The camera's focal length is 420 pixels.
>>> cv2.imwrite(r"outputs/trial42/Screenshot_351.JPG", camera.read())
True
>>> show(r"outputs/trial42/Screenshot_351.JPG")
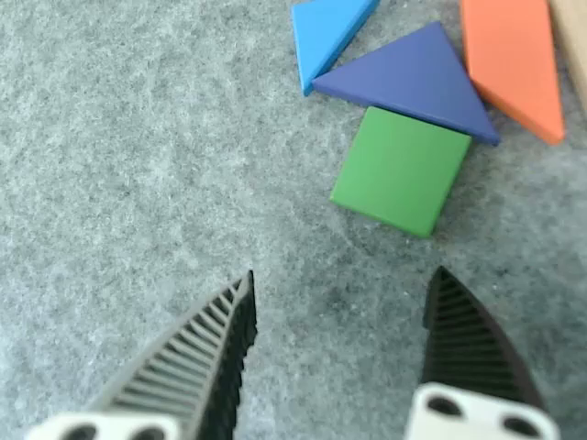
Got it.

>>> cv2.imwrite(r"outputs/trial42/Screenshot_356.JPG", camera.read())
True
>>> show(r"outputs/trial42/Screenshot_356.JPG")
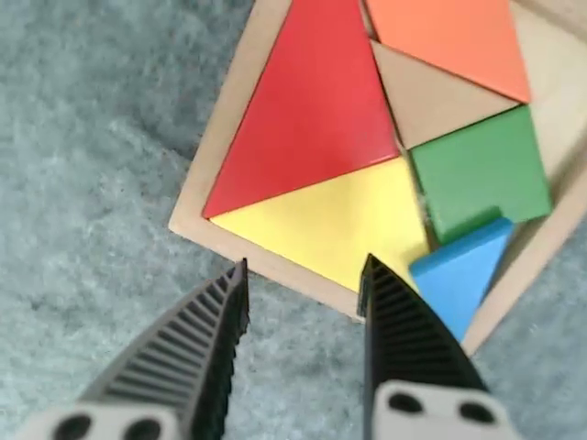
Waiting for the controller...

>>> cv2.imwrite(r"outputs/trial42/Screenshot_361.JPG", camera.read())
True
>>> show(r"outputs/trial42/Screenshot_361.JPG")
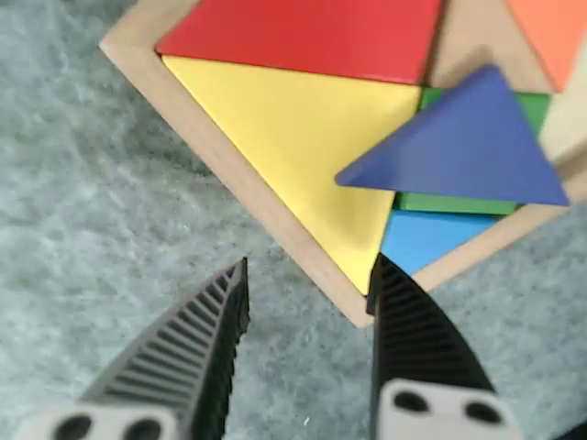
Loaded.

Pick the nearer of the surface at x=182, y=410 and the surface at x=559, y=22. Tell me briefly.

Closer: the surface at x=182, y=410

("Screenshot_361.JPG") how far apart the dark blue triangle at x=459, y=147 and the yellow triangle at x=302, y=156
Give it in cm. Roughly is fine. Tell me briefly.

Roughly 4 cm in a straight line.

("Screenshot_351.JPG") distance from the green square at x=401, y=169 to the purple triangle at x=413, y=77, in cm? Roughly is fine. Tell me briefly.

It's about 3 cm.

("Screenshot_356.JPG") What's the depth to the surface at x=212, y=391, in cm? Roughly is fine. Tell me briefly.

Close to 8 cm.

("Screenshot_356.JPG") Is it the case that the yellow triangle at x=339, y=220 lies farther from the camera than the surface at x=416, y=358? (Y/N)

Y

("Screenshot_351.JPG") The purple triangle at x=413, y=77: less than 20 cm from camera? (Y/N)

Y

